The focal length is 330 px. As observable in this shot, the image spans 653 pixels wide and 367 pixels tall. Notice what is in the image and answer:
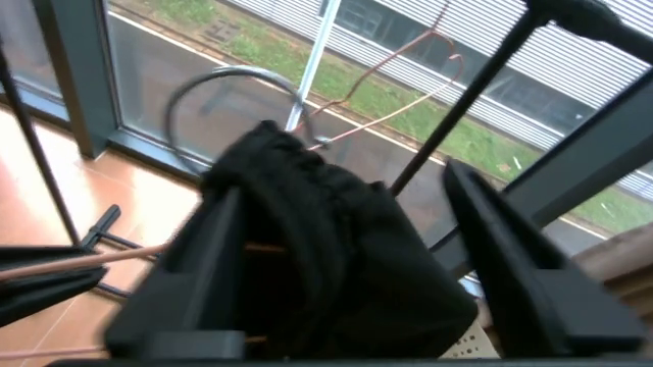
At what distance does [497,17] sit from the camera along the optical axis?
0.677 metres

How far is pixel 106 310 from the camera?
102.2 centimetres

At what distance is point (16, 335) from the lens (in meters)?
0.880

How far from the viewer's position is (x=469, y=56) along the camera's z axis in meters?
0.762

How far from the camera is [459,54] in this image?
0.764 m
